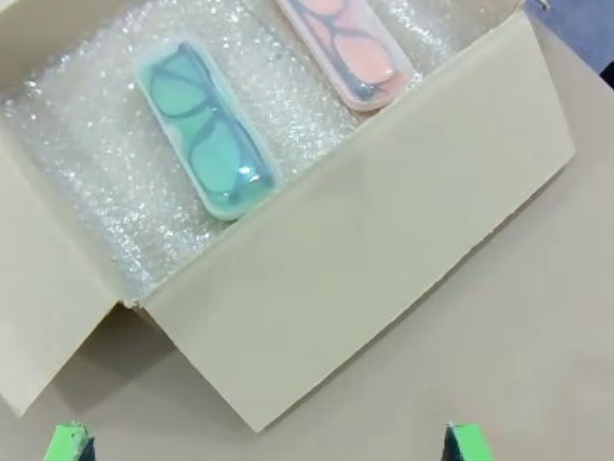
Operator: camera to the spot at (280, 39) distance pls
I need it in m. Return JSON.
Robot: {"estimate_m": 0.498}
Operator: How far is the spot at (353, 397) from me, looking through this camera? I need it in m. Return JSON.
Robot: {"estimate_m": 0.416}
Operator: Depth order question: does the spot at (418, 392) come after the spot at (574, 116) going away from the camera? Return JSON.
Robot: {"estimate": false}
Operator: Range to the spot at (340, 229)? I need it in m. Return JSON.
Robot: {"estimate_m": 0.380}
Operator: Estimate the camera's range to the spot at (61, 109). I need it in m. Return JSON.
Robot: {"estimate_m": 0.478}
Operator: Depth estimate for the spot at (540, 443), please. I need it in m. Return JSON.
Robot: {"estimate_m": 0.407}
